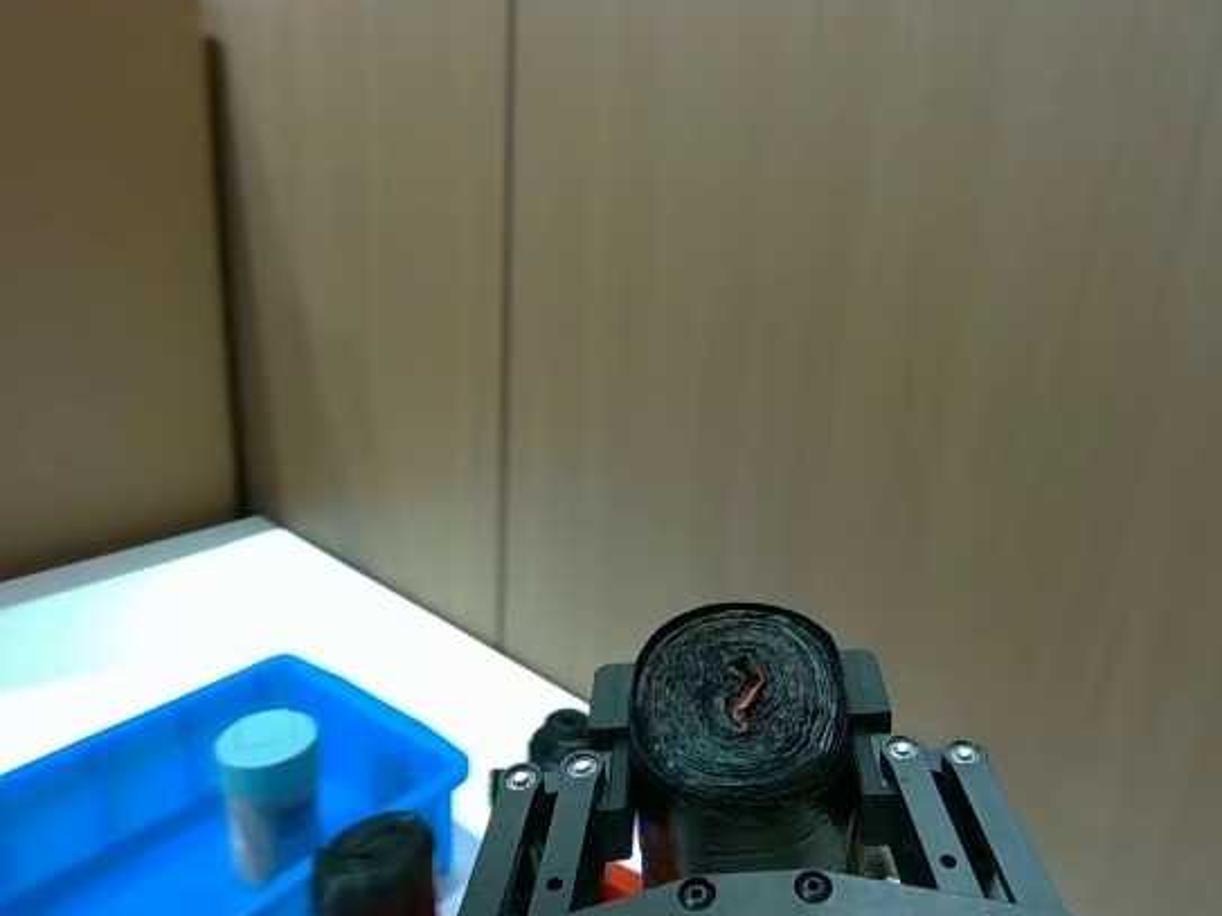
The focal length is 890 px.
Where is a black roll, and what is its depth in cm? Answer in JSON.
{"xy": [737, 698], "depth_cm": 14.3}
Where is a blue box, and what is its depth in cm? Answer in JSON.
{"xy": [118, 863], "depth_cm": 48.5}
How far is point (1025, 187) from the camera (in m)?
0.420
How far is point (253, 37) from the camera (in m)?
0.790
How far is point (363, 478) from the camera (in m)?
0.809
